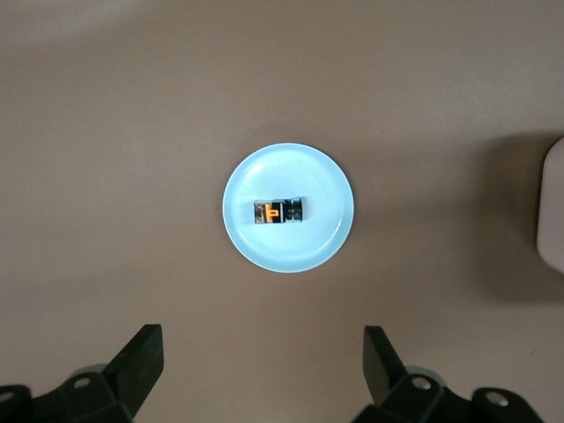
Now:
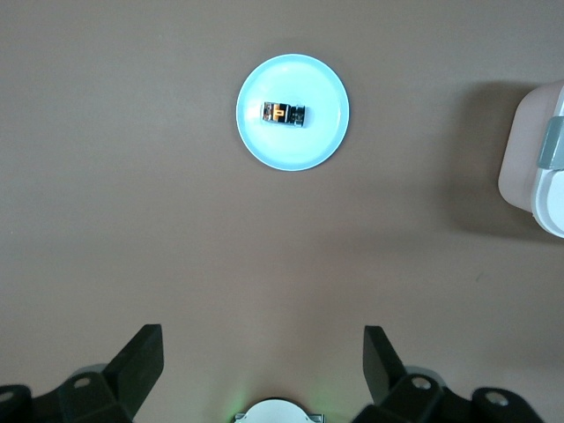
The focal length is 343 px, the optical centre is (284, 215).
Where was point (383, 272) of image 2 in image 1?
[420, 364]
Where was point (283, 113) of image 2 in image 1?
[277, 212]
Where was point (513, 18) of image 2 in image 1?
[521, 66]
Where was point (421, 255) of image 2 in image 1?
[461, 338]
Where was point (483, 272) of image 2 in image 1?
[537, 347]
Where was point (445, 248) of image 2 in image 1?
[487, 327]
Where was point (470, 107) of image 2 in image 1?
[489, 169]
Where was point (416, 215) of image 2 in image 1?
[448, 296]
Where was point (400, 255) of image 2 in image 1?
[437, 342]
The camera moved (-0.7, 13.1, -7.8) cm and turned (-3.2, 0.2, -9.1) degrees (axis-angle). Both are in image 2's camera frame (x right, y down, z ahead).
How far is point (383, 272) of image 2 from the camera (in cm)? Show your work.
Same point in image 1: (420, 364)
Lens distortion: small
Corrected for the turn = (420, 364) rotated by (3.2, -0.2, 9.1) degrees = (392, 360)
Parallax in y = 360 - 272 = 88 px
Pixels from centre = 360 - 215 = 145 px
Depth = (focal length * move down - pixels from centre * move ahead) / parallax = (343 * 13.1 - 145 * (-7.8)) / 88 = (4493.3 - (-1131)) / 88 = 5624.3 / 88 = 63.9 cm
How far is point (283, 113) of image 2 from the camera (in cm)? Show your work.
Same point in image 1: (277, 212)
Lens distortion: small
Corrected for the turn = (277, 212) rotated by (3.2, -0.2, 9.1) degrees = (278, 192)
Parallax in y = 192 - 113 = 79 px
Pixels from centre = 192 - 215 = -23 px
Depth = (focal length * move down - pixels from centre * move ahead) / parallax = (343 * 13.1 - (-23) * (-7.8)) / 79 = (4493.3 - 179.4) / 79 = 4313.9 / 79 = 54.6 cm
